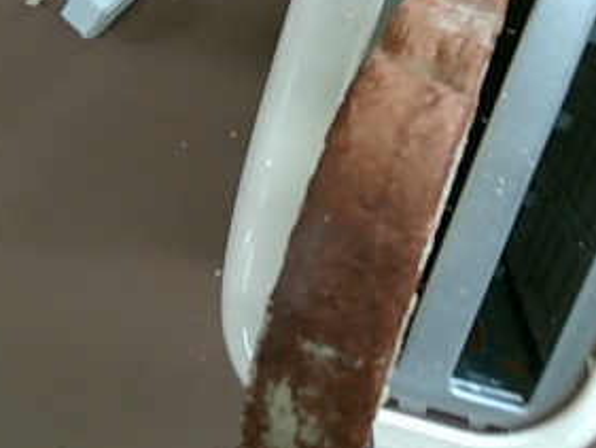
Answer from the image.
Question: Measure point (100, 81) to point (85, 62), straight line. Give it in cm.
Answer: 1.1

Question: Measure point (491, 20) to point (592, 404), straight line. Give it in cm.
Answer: 14.2

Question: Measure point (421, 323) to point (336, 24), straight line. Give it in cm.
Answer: 8.9

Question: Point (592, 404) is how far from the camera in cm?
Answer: 23.6

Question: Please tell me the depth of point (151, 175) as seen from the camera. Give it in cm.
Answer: 39.3

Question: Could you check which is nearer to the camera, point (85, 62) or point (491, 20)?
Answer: point (491, 20)

